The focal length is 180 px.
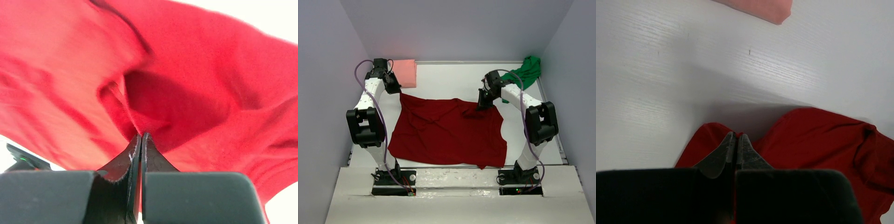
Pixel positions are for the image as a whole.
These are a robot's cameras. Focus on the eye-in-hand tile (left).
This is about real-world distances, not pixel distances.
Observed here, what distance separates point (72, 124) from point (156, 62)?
0.195 meters

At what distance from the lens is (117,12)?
0.583 ft

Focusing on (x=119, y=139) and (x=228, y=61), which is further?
(x=119, y=139)

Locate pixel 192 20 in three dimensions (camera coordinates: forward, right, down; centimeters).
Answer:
(15.3, 3.6, -7.8)

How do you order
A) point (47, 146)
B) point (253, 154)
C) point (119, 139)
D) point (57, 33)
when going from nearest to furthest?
1. point (253, 154)
2. point (57, 33)
3. point (119, 139)
4. point (47, 146)

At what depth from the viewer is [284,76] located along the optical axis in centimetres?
14.6

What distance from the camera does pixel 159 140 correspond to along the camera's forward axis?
237mm

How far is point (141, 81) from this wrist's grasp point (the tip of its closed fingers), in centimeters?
8.5

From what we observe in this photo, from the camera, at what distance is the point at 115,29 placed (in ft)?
0.608

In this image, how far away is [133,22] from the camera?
0.177 m

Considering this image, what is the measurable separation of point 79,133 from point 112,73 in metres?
0.148

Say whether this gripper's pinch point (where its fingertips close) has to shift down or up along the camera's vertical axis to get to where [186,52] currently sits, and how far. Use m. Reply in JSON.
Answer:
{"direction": "up", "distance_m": 0.076}

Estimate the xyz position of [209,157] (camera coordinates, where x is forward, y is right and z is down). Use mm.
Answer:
(228, 74, 54)

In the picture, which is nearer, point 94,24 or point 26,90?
point 94,24

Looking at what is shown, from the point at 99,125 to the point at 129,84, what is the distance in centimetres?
10.2

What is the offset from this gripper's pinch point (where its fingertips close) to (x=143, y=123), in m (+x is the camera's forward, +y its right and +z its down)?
(0.079, -0.003, -0.007)

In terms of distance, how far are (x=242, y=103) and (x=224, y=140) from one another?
5.0 centimetres

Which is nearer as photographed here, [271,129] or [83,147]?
[271,129]

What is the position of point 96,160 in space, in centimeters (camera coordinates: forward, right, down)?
(35.2, -10.1, 9.1)

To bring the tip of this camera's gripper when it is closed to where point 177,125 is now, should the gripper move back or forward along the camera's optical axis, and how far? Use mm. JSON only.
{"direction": "forward", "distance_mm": 72}

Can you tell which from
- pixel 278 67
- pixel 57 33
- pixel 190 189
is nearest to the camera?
pixel 190 189

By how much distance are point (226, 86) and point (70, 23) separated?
0.611 feet

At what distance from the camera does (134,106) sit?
229 millimetres

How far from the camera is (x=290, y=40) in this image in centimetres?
13.3

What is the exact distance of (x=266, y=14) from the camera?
132mm

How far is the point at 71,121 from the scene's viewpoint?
0.306 metres

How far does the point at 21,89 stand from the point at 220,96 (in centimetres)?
33.8
